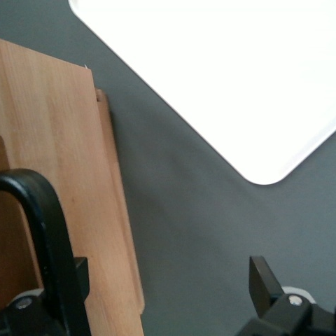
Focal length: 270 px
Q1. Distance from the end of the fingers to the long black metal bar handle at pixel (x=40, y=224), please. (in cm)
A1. 8

